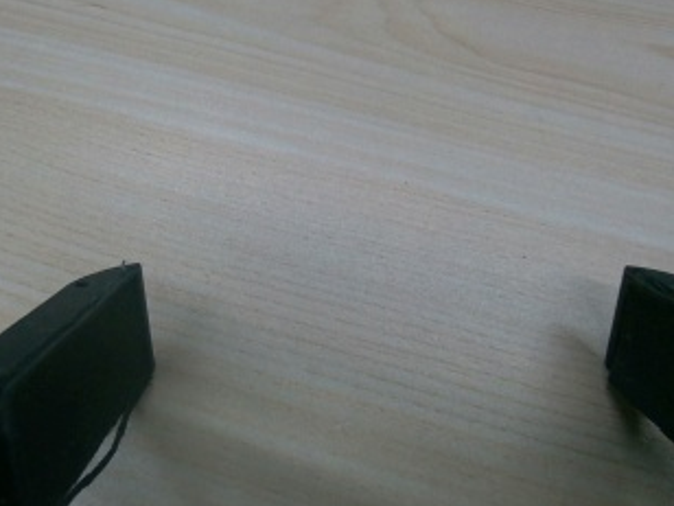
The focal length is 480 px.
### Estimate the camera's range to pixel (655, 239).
It's roughly 11.1 cm from the lens.

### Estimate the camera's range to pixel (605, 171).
It's roughly 12.0 cm from the lens.

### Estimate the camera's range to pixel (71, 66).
It's roughly 13.6 cm from the lens.

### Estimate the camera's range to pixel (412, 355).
It's roughly 9.9 cm from the lens.

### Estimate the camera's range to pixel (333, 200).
It's roughly 11.6 cm from the lens.

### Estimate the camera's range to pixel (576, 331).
It's roughly 10.2 cm from the lens.

